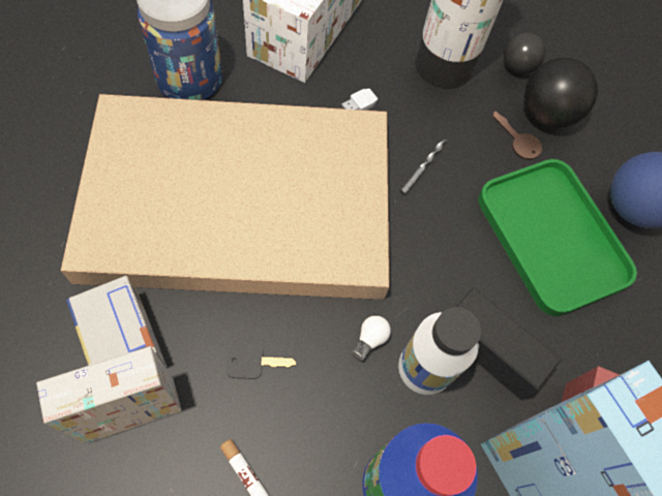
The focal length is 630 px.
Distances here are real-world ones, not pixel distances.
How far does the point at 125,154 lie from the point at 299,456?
290 mm

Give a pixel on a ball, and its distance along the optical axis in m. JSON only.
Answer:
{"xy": [561, 92], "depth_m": 0.571}

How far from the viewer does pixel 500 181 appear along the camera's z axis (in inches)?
22.94

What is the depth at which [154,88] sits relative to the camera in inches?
24.02

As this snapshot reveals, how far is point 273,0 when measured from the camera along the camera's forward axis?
0.555 m

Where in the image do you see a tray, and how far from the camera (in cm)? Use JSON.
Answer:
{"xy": [555, 237], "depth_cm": 56.9}

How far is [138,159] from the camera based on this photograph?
0.541m

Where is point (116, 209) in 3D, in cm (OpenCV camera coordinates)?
(-17.7, -3.2, 52.0)

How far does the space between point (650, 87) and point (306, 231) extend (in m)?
0.400

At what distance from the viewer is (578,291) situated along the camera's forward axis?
1.799ft

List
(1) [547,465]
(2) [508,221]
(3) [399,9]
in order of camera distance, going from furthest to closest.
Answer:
(3) [399,9], (2) [508,221], (1) [547,465]

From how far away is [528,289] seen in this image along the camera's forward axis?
54.9cm

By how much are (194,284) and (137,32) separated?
289 mm

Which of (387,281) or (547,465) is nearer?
(547,465)

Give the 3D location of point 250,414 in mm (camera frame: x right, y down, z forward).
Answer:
(-62, 129, 489)

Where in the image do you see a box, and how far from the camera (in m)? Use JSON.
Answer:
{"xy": [109, 396], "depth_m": 0.395}

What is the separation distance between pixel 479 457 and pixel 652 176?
10.73 inches

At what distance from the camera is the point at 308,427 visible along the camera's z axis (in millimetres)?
488

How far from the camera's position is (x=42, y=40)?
624mm

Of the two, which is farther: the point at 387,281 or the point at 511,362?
the point at 387,281
